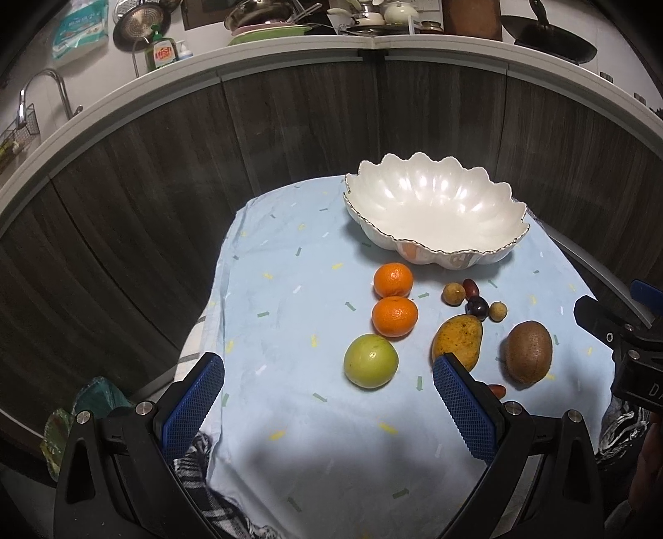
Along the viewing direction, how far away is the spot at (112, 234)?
Roughly 38.1 cm
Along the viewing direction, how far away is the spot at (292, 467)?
Roughly 17.5 cm
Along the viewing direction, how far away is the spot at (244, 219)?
Roughly 43.3 cm
